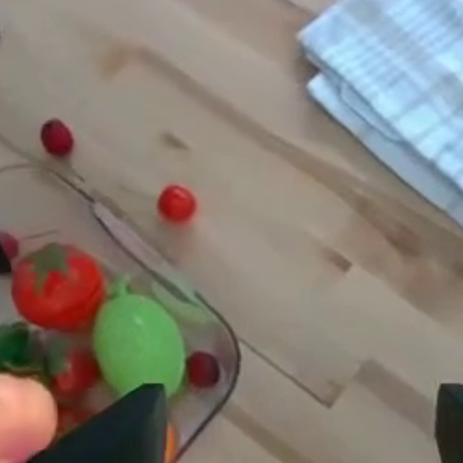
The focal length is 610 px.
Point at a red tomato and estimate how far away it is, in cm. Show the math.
Pixel: (60, 291)
Opposite edges: (12, 287), (102, 287)
Size in the image = 102 - 12 = 90 px
Physical size ≈ 5.0 cm
Distance = focal length * physical size / size in the image = 610 * 5.0 / 90 = 33.9 cm
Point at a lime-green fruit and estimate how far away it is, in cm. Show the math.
Pixel: (137, 334)
Opposite edges: (93, 344), (182, 344)
Size in the image = 182 - 93 = 89 px
Physical size ≈ 5.1 cm
Distance = focal length * physical size / size in the image = 610 * 5.1 / 89 = 35.0 cm
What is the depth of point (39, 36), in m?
0.450
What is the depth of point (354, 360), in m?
0.388
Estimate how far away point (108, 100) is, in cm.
43.6
